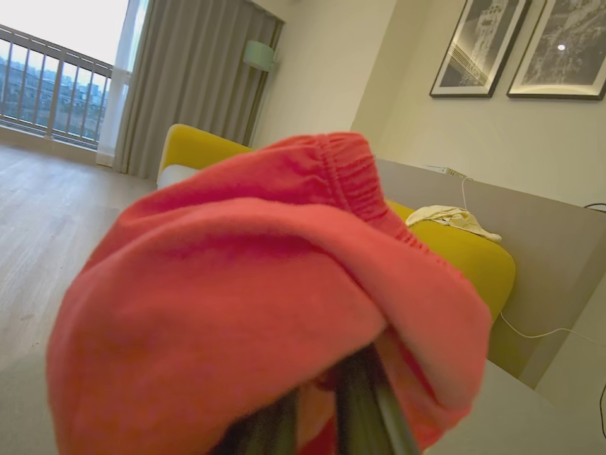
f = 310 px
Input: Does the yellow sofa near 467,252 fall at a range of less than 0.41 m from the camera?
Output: no
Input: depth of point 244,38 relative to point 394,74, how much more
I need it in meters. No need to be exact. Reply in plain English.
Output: That's about 1.2 m.
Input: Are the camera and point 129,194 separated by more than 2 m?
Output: yes
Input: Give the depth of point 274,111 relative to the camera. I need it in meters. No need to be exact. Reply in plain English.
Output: Looks like 3.3 m.
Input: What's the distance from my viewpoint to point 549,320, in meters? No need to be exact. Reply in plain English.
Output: The camera is 1.0 m from point 549,320.
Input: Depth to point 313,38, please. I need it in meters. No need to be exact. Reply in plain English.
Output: Depth: 2.9 m.
